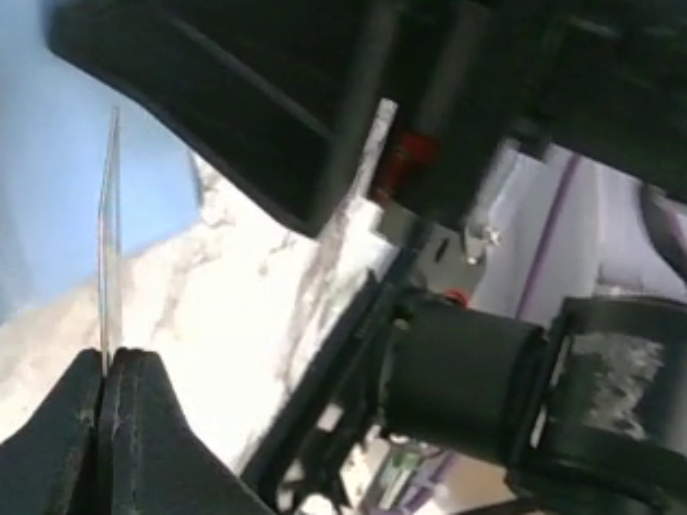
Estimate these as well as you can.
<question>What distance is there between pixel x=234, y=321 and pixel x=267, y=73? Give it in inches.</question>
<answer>6.0in</answer>
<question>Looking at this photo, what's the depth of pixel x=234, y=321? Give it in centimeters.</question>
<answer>32.7cm</answer>
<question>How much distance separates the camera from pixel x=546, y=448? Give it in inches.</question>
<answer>14.5in</answer>
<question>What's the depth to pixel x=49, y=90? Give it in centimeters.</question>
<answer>21.0cm</answer>
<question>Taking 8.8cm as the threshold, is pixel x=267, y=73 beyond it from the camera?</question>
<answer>Yes</answer>
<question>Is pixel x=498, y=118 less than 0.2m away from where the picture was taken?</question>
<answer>Yes</answer>
